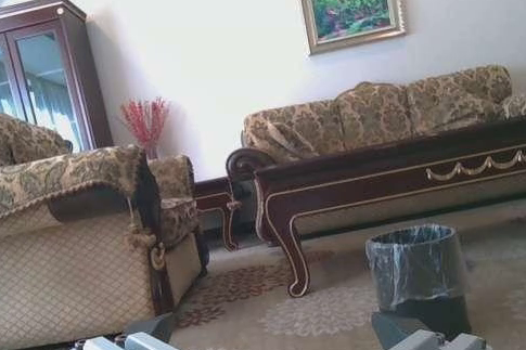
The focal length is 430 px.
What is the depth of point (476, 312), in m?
1.172
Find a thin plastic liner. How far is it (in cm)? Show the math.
Location: (415, 261)
Endpoints: (372, 275), (462, 255)
Size in the image = √((462 - 372)² + (275 - 255)²) = 92 px
True size ≈ 21.7 cm
Distance = focal length · true size / size in the image = 430 · 21.7 / 92 = 101.4 cm
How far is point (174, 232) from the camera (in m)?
1.685
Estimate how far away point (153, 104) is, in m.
3.561
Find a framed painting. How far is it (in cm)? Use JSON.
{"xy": [353, 7], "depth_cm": 343.4}
